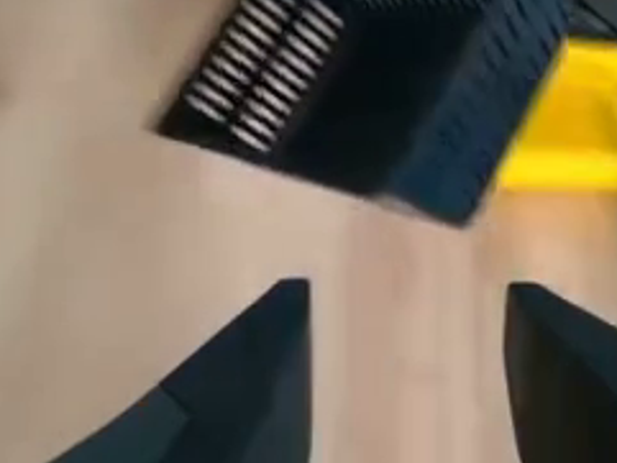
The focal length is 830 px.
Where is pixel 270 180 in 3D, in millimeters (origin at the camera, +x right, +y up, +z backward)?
(-27, 37, -577)

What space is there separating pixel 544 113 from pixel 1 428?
0.476 meters

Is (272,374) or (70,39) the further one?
(70,39)

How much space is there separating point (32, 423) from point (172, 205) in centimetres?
16.4

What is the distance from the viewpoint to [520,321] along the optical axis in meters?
0.095

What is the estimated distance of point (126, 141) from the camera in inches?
22.03

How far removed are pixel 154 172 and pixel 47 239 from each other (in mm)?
86

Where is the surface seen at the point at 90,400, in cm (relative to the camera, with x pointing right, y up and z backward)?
(-12.0, -9.3, -46.2)

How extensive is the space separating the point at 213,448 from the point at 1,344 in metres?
0.436

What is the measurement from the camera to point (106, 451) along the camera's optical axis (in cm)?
6.3

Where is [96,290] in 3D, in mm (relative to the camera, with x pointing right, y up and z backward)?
(-127, -35, -497)

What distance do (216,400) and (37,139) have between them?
50.5cm

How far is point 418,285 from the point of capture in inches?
22.25

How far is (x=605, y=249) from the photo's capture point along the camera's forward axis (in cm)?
63.1

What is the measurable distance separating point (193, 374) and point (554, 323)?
0.039 metres

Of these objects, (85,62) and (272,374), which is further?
(85,62)

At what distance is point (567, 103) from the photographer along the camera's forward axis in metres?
0.686

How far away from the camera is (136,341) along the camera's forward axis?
1.601ft

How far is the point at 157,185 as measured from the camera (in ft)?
1.797

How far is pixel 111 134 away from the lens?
55.9cm
